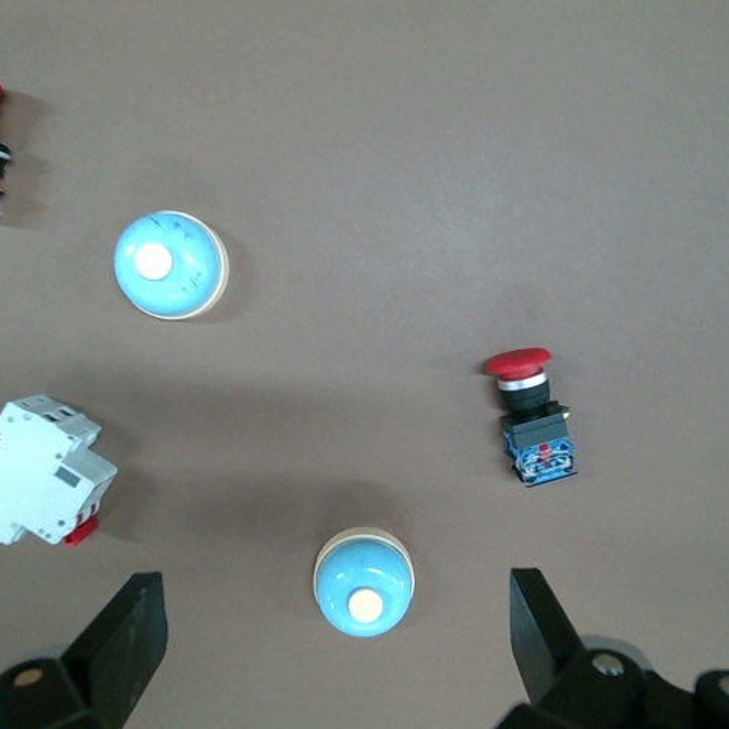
How far is the blue bell from the end effector fingertips, in centimetres? Round it. Reply in plain English. The blue bell is 19 centimetres away.
